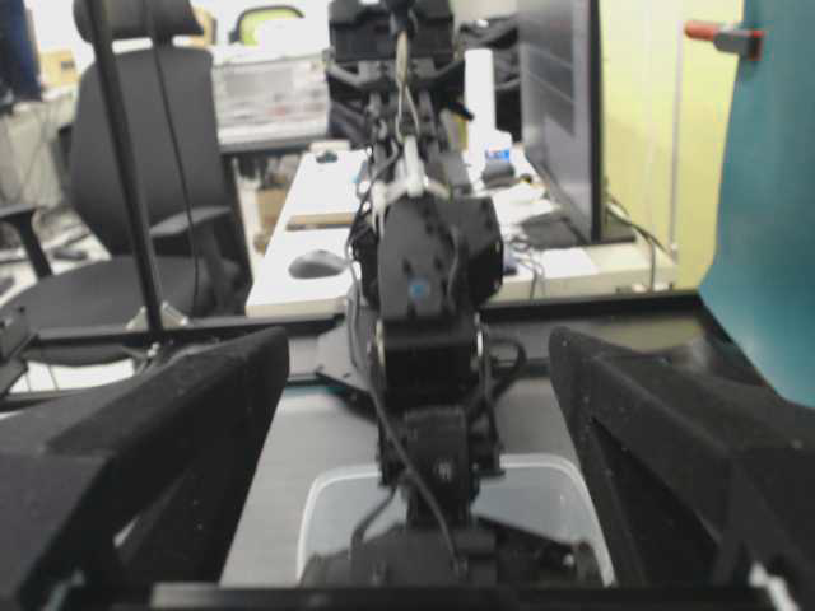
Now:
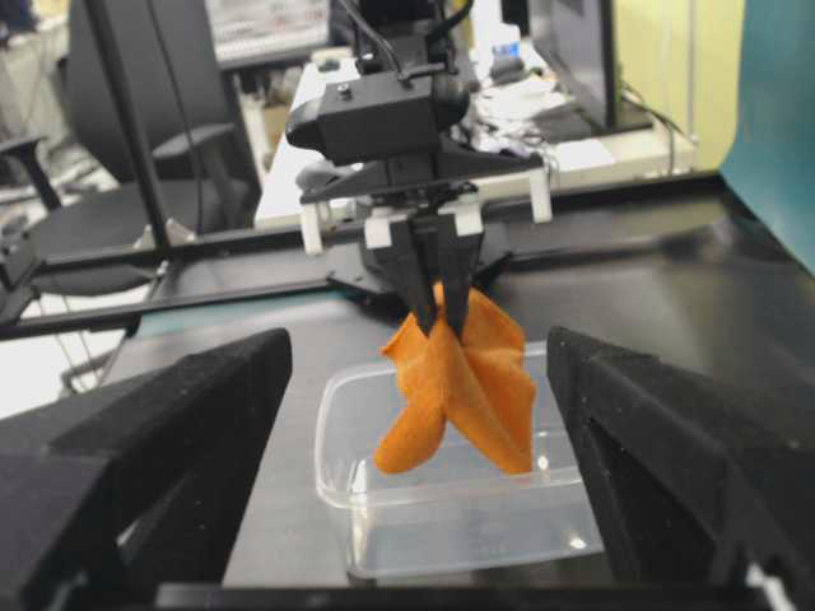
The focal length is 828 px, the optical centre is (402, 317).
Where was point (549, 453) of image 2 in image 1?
hidden
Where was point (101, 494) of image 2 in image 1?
on the gripper
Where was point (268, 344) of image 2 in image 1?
on the gripper
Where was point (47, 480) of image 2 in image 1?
on the gripper
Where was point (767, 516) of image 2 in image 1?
on the gripper
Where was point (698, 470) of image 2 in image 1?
on the gripper
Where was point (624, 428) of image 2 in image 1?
on the gripper
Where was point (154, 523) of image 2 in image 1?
on the gripper
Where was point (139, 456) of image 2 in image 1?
on the gripper
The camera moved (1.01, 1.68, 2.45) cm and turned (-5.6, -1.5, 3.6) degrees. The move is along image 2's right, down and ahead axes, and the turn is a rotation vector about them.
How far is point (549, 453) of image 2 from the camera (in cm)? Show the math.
In image 1: hidden, so can't triangulate
Depth: about 56.9 cm
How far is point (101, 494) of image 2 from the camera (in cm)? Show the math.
In image 1: it moves with the camera, so can't triangulate
Depth: about 9.1 cm
